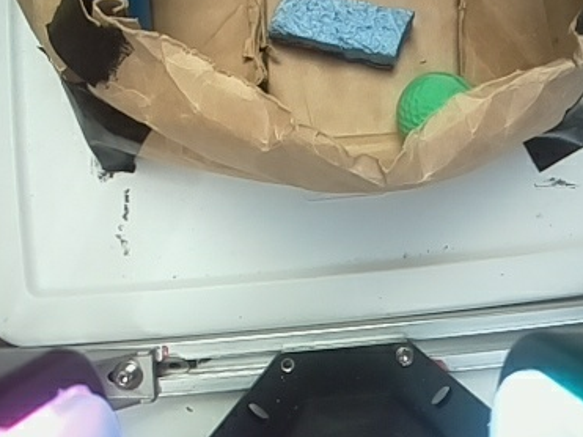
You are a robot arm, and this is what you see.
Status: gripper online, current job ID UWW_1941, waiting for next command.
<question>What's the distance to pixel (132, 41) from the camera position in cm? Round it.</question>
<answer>16 centimeters</answer>
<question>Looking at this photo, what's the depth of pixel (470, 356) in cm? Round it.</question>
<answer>27 centimeters</answer>
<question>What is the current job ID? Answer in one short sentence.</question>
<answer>The current job ID is UWW_1941.</answer>
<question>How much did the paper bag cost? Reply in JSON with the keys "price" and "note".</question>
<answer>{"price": null, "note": "The photo doesn't show what the paper bag cost."}</answer>
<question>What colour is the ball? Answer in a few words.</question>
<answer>Bright green.</answer>
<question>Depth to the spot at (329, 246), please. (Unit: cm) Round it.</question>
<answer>28 centimeters</answer>
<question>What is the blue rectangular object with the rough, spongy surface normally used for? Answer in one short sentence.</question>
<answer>It looks like a sponge, which is normally used for wiping and cleaning surfaces.</answer>
